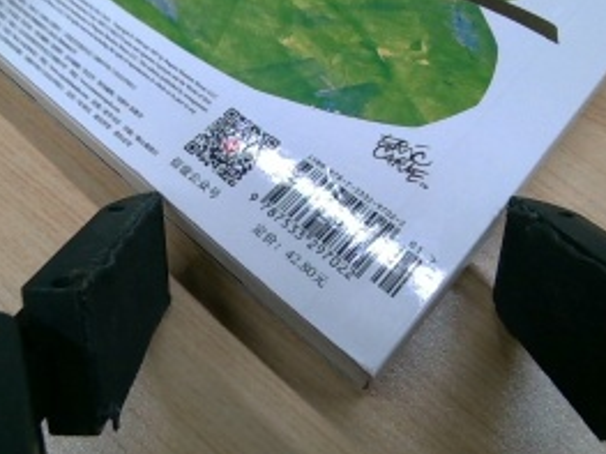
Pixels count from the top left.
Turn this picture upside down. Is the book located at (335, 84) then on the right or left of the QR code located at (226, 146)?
left
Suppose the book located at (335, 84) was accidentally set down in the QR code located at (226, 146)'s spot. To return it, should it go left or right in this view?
right
